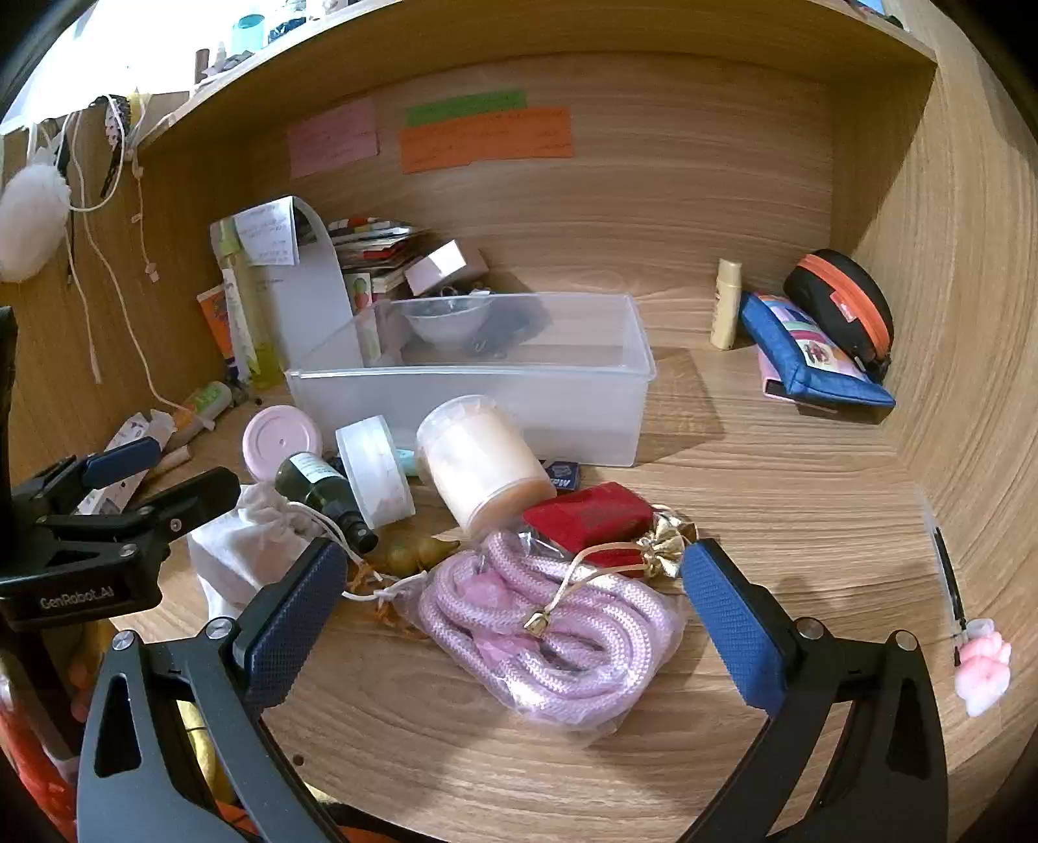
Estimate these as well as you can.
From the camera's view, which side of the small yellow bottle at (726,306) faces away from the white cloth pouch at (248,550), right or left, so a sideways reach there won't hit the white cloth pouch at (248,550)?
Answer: right
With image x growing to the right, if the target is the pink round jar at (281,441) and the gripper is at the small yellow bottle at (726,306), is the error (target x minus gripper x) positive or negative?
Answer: negative
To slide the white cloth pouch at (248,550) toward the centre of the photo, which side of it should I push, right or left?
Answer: left
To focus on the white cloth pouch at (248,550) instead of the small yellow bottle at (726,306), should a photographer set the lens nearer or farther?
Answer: nearer
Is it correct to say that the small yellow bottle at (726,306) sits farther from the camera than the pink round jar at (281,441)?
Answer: yes
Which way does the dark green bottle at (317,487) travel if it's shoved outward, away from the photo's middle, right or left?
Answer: left
